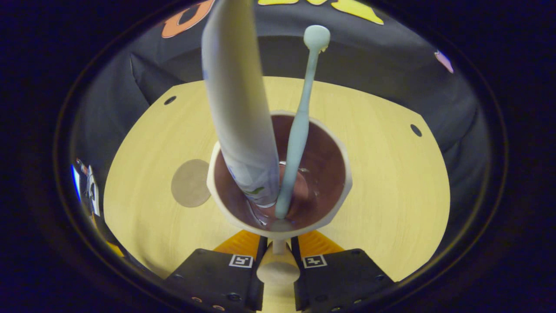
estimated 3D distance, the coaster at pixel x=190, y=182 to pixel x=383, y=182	327mm.
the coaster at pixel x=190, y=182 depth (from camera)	193mm.
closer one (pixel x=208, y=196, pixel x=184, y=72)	Pixel x=208, y=196.
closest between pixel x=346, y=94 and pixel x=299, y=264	Pixel x=299, y=264.
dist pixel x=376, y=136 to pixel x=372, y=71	242mm.
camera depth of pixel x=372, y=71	247mm.
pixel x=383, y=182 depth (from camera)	190mm.
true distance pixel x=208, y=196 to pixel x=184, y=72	528mm.
